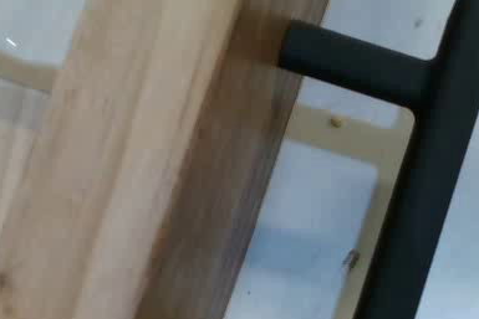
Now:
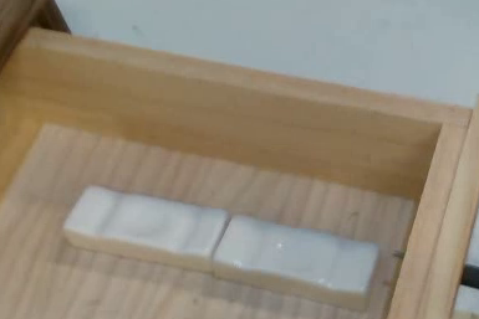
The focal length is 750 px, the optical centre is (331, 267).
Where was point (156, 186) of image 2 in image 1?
out of view
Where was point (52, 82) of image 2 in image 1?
out of view
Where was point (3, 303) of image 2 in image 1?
out of view
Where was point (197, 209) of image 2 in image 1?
out of view
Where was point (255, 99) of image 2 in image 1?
out of view
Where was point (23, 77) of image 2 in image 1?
out of view
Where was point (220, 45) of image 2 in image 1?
out of view
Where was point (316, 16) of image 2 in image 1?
out of view
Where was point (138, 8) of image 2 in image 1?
out of view
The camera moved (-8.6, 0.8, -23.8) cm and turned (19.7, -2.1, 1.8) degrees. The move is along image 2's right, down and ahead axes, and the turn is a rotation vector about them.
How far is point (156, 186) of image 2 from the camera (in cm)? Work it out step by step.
Match in image 1: out of view, so can't triangulate
Depth ~ 54.7 cm
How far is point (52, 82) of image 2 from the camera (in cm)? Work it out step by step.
Match in image 1: out of view, so can't triangulate
Depth ~ 51.6 cm
